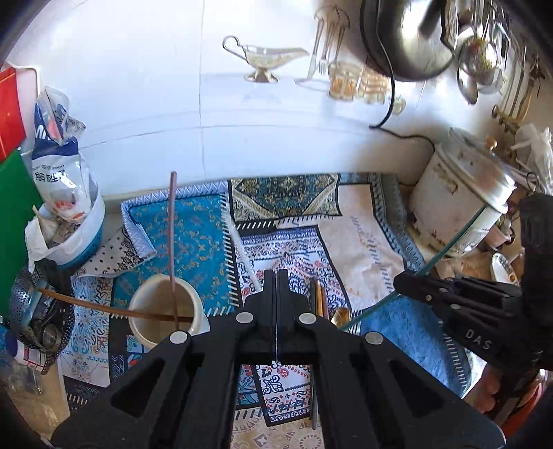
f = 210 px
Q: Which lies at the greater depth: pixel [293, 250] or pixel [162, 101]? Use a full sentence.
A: Between pixel [293, 250] and pixel [162, 101], the object deeper in the scene is pixel [293, 250].
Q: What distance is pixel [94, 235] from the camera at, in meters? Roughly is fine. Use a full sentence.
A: Along the camera's viewing axis, pixel [94, 235] is 0.28 m out.
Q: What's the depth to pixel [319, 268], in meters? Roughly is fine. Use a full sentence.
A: The distance between the lens and pixel [319, 268] is 0.37 m.
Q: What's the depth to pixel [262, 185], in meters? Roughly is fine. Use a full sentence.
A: Pixel [262, 185] lies at roughly 0.43 m from the camera.
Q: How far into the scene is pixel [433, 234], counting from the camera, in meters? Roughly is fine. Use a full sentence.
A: The camera's distance to pixel [433, 234] comes out to 0.41 m.
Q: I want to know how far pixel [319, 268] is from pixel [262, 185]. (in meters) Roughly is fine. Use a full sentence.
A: Measured point to point, pixel [319, 268] and pixel [262, 185] are 0.20 m apart.
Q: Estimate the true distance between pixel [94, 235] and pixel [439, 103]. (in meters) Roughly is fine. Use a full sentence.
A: The direct distance between pixel [94, 235] and pixel [439, 103] works out to 0.79 m.
